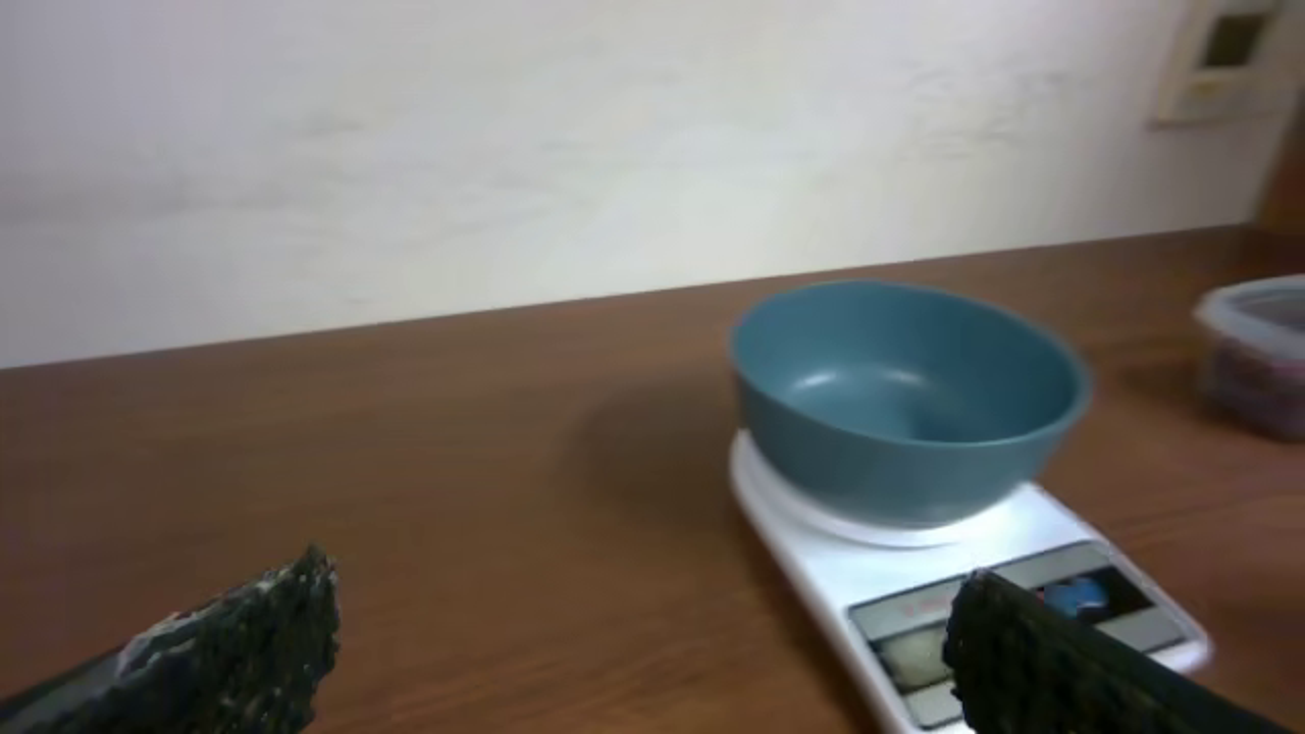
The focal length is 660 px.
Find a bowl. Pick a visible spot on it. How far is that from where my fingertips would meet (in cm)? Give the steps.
Where the fingertips would meet: pixel (647, 602), depth ~ 9.5 cm
Bowl: pixel (912, 396), depth ~ 39.8 cm
Ahead = object depth - fingertip depth = 39.8 - 9.5 = 30.3 cm
Right of the fingertips ~ 15.7 cm
Down from the fingertips ~ -1.7 cm
Total distance = sqrt(ahead**2 + right**2 + down**2) = sqrt(30.3**2 + 15.7**2 + (-1.7)**2) = 34.2 cm
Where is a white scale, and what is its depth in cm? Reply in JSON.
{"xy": [877, 578], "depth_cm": 30.3}
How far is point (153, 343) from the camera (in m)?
0.549
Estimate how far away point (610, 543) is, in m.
0.354
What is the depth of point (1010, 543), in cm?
32.3
